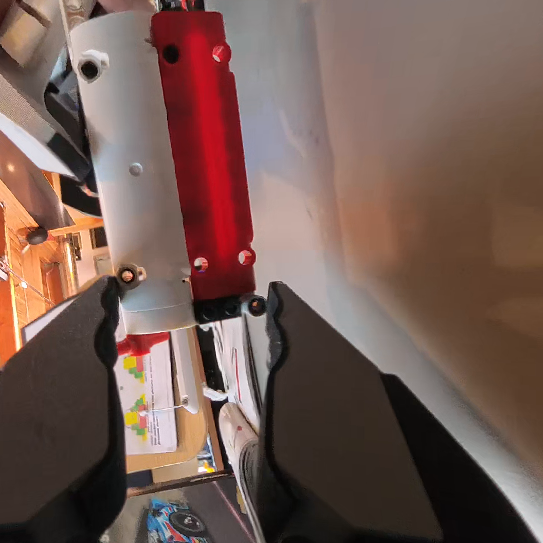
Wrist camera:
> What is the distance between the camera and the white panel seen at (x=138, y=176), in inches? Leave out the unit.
5.3
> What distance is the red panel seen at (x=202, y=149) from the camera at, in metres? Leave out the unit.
0.140
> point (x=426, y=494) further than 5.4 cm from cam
Yes.
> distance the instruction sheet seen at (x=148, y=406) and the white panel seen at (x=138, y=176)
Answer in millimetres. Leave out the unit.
520
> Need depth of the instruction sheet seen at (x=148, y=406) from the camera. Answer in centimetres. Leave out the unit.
57.6
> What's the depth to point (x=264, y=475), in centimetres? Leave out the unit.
7.1
